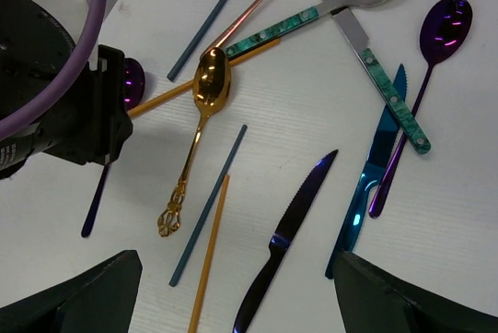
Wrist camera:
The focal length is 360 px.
(1) Could you say whether the dark purple knife at pixel (282,237) or the gold spoon is closer to the end effector tips?
Solution: The dark purple knife
(2) Quick one: is the blue knife at pixel (359,198) leftward of the tool tip? (yes/no)
Solution: No
(3) How far away along the pointing direction is the blue knife at pixel (359,198) from the gripper fingertips? Roughly is fine.
Solution: 0.15 meters
